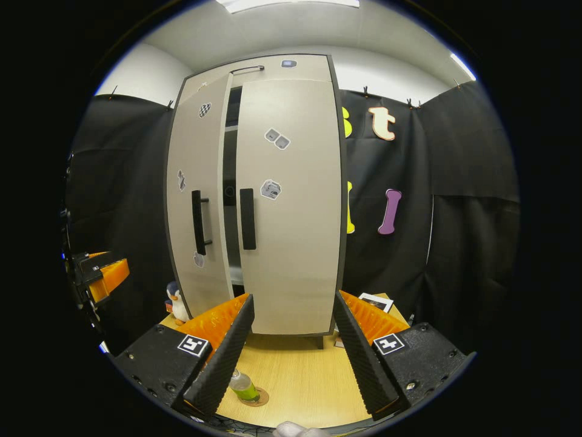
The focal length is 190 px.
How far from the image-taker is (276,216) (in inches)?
15.48

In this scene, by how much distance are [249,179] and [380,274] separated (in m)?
1.045

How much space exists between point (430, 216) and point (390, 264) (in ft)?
1.557

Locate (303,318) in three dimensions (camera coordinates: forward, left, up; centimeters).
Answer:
(42.4, -3.5, -30.4)

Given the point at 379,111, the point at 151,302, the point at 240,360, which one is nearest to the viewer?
the point at 240,360

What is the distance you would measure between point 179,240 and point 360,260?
3.137 feet

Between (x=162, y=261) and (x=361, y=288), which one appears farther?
(x=361, y=288)

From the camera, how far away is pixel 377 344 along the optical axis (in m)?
0.060

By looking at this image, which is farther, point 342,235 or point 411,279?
point 411,279

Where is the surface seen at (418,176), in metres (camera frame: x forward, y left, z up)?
(0.943, -0.835, 0.333)

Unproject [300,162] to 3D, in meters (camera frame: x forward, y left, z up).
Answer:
(0.384, -0.020, 0.139)

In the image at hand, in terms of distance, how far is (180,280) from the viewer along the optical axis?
43.8 centimetres

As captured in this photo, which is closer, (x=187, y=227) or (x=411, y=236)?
(x=187, y=227)

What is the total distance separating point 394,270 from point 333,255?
885 millimetres

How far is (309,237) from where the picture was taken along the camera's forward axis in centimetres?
40.2

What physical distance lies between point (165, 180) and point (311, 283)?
1.633ft

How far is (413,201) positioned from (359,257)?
0.546 meters

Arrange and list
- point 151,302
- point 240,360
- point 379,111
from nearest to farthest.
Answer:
1. point 240,360
2. point 151,302
3. point 379,111

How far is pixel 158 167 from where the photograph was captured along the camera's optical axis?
2.299 ft

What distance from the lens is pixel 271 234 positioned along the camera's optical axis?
0.397 metres

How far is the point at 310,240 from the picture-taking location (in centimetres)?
40.2

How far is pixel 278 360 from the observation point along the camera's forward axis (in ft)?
1.316

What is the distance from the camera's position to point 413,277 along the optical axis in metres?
0.992
